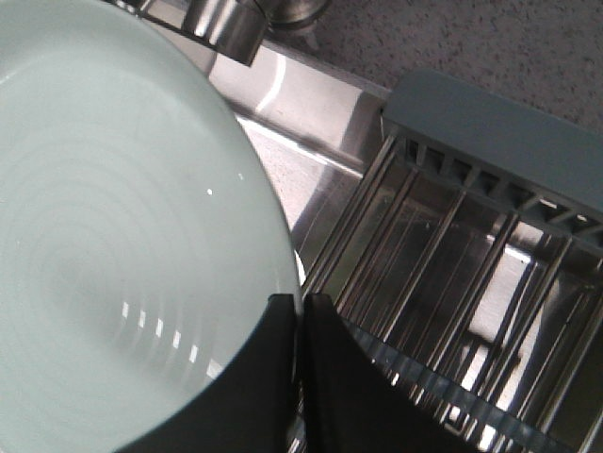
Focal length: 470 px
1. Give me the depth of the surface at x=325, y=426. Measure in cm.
6.6
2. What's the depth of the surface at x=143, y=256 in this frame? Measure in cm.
15.8
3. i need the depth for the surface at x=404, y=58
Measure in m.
0.264
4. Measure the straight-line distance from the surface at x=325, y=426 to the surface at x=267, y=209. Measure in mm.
84
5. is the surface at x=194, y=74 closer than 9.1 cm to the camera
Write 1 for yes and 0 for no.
0
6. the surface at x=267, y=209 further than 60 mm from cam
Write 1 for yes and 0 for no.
1
